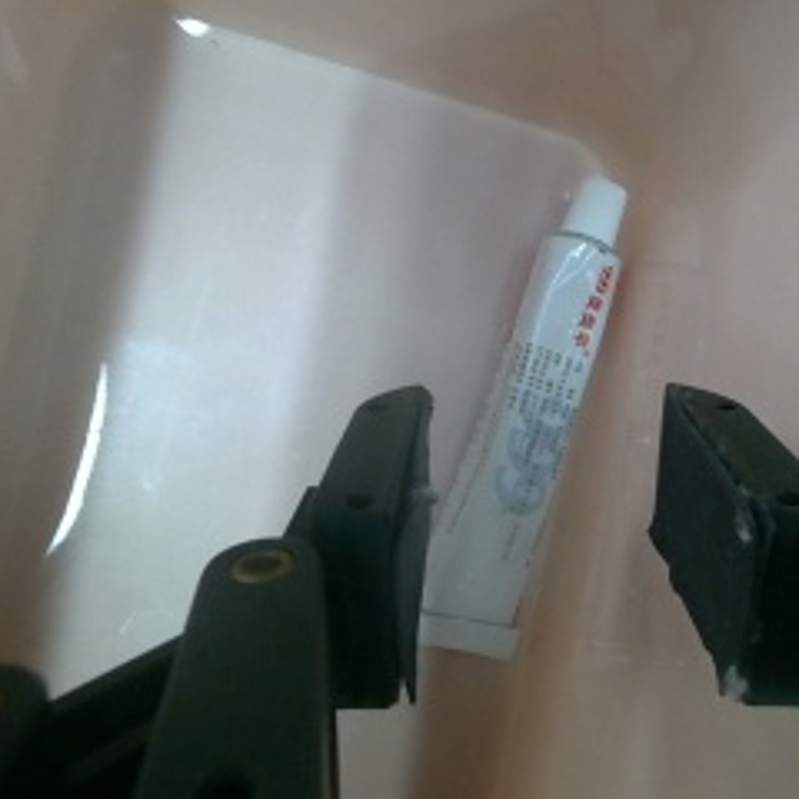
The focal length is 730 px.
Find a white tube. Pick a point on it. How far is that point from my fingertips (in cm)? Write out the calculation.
Where the fingertips would meet: at (538, 447), depth ≈ 11.4 cm
White tube: at (494, 507), depth ≈ 18.7 cm
Forward = object depth − fingertip depth = 18.7 − 11.4 = 7.3 cm
Right of the fingertips ≈ -0.5 cm
Down from the fingertips ≈ 2.0 cm
Total distance = √(forward² + right² + down²) = √(7.3² + (-0.5)² + 2.0²) = 7.6 cm
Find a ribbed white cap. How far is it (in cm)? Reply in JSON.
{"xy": [597, 208], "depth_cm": 18.9}
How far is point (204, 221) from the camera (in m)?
0.181
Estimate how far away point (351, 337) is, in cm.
19.1
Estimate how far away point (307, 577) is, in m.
0.067
